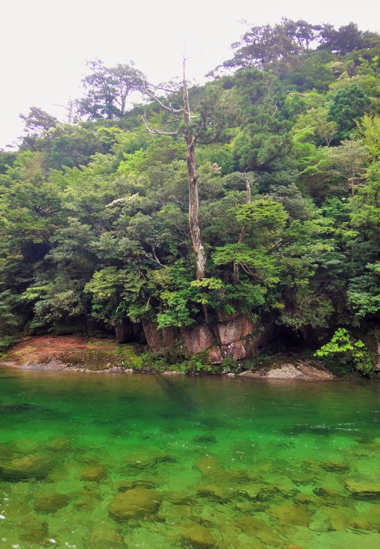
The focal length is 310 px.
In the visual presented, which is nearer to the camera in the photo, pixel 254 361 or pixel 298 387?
pixel 298 387

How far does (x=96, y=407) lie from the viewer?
930cm

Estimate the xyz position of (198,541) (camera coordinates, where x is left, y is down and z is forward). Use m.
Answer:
(-0.11, 3.27, 3.77)

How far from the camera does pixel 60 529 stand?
3896 millimetres

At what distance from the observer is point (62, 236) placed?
728 inches

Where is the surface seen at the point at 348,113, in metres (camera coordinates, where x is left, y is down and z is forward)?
(-11.51, -11.69, 22.30)

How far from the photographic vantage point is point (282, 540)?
12.4ft

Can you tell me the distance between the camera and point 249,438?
23.1ft

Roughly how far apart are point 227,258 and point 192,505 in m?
9.79

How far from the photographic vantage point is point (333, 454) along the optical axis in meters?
6.21

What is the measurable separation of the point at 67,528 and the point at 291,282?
1252 centimetres

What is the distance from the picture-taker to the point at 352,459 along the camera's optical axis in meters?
5.99

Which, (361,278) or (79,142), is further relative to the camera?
(79,142)

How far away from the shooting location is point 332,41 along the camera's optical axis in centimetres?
4178

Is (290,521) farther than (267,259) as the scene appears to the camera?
No

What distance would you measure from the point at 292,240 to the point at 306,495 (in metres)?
11.2

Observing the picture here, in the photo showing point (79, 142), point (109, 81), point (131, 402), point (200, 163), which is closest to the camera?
point (131, 402)

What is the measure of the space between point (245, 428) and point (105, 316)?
1113cm

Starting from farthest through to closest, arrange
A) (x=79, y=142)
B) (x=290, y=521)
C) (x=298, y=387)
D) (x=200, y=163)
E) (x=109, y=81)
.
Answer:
(x=109, y=81)
(x=79, y=142)
(x=200, y=163)
(x=298, y=387)
(x=290, y=521)

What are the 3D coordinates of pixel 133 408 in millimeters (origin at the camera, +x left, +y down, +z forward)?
(1705, 4012, 9219)

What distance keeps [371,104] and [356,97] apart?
1.15m

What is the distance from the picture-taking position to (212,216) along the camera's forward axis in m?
15.3

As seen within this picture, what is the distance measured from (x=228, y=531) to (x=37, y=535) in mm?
2376
